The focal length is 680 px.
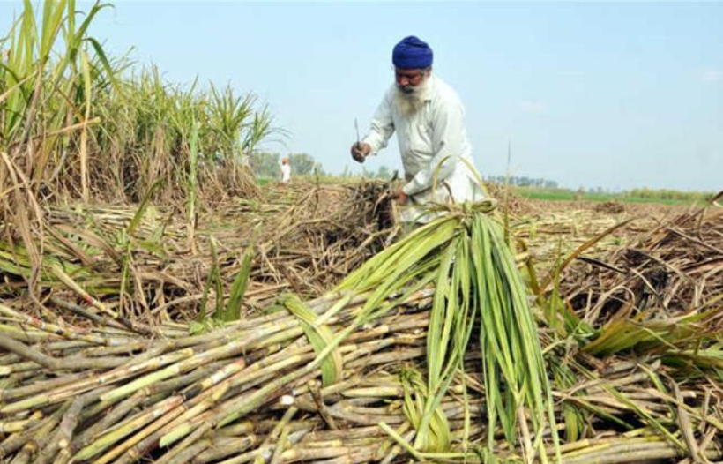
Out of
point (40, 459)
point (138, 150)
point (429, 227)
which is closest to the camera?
point (40, 459)

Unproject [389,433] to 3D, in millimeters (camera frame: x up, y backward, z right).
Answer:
(-443, -1500, 61)

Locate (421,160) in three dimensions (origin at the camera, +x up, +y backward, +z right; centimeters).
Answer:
(41, -398, 35)

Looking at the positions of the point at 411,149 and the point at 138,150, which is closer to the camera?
the point at 411,149

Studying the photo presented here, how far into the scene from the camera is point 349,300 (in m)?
1.68

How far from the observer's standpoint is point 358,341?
166 centimetres

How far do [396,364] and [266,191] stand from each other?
13.8ft

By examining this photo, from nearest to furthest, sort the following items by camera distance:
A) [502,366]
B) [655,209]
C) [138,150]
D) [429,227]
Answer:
[502,366]
[429,227]
[138,150]
[655,209]

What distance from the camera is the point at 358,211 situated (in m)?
2.76

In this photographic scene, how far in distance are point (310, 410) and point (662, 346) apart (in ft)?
3.06

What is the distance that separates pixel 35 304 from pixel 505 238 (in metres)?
1.21

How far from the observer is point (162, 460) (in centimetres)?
135

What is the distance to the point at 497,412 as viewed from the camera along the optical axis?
162 cm

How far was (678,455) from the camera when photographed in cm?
163

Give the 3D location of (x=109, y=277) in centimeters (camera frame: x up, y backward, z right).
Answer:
(-13, -196, -72)

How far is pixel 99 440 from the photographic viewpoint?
1318mm

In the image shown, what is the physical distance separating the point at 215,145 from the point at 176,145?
2.15 feet

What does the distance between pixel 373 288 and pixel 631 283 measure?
0.88 metres

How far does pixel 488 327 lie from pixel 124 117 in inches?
160

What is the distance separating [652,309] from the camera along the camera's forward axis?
6.21 ft

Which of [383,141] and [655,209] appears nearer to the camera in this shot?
[383,141]

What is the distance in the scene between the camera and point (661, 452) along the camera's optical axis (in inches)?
63.4

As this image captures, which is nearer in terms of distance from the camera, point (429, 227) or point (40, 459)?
point (40, 459)
